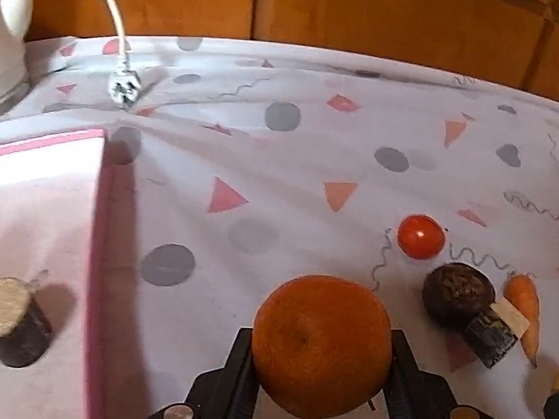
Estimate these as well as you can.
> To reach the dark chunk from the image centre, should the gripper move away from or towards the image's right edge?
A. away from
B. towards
B
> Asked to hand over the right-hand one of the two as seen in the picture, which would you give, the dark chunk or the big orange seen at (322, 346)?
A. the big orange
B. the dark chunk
B
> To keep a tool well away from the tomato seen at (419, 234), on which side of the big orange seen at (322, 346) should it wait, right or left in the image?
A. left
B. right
A
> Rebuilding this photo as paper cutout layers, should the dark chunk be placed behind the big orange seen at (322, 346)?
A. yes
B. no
A
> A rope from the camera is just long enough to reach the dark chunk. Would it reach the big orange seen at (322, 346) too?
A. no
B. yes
B
